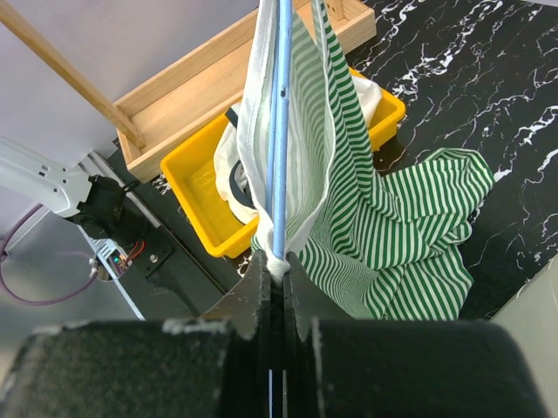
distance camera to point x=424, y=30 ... 659 mm
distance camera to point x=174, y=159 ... 635 mm
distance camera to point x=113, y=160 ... 823 mm
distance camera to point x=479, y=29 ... 617 mm
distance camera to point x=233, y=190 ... 556 mm
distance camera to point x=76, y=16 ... 667 mm
